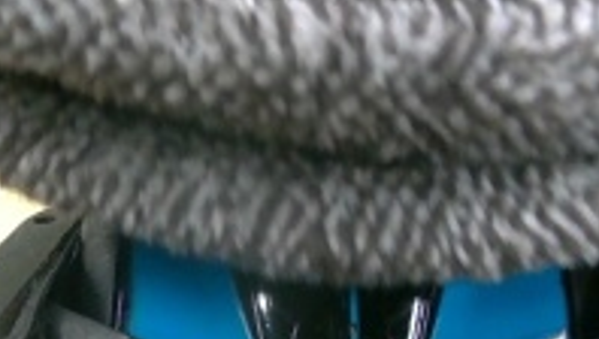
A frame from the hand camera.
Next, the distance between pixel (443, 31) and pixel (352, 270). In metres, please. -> 0.02
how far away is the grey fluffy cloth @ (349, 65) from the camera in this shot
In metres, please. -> 0.05
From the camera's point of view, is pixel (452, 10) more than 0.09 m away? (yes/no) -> No
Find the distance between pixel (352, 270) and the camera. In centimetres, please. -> 6
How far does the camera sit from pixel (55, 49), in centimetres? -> 5
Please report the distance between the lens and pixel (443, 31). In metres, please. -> 0.05
